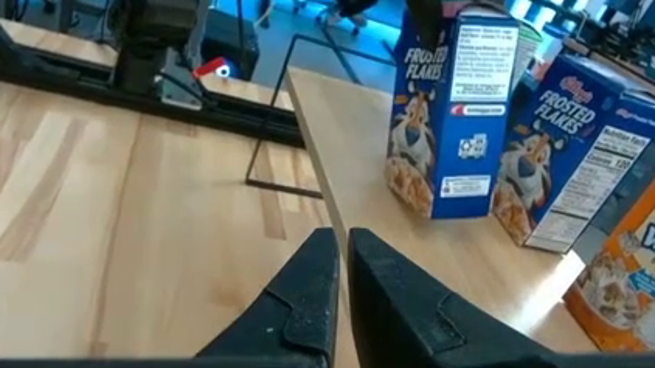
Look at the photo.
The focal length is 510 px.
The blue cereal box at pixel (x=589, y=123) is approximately 8 cm in width.
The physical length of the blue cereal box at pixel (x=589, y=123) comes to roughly 12 cm.
